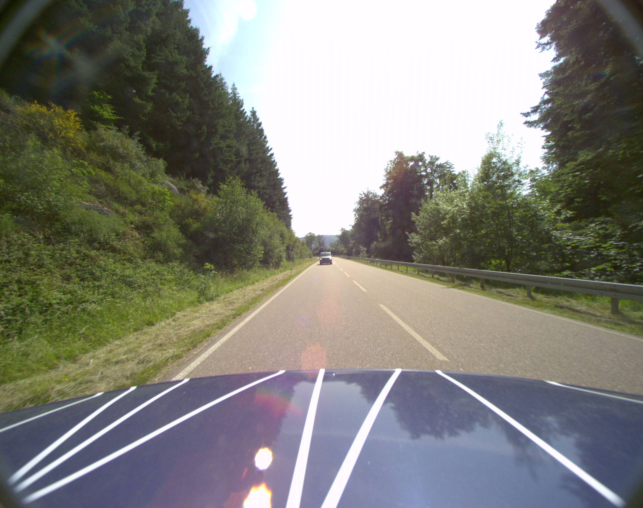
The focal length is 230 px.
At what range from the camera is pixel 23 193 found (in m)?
6.56

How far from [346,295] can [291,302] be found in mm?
2297

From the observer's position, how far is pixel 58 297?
565cm

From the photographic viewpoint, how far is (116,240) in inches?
360

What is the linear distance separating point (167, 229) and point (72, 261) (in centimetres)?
440

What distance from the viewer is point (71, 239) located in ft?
25.3

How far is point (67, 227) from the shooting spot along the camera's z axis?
7522 millimetres

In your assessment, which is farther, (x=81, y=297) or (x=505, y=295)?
(x=505, y=295)

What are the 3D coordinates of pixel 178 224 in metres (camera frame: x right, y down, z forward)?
(-9.59, -2.14, 15.02)

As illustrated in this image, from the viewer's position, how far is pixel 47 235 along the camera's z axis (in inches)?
273

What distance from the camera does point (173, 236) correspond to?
35.2 feet

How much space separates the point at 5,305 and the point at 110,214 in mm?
6671

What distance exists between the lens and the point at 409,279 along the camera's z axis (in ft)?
45.4

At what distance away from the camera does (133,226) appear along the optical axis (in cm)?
1060

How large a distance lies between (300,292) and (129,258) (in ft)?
22.2

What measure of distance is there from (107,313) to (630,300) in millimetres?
11934

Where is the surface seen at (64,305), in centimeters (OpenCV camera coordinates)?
(-598, 113, 522)

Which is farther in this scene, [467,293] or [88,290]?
[467,293]

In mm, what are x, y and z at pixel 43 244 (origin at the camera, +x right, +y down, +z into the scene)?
(-8464, -366, 6845)

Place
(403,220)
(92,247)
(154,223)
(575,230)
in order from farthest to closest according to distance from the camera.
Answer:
(403,220) → (575,230) → (154,223) → (92,247)

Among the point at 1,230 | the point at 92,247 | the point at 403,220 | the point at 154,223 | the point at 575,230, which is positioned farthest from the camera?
the point at 403,220

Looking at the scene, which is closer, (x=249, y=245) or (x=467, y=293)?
(x=467, y=293)

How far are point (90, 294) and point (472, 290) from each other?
12.8 meters
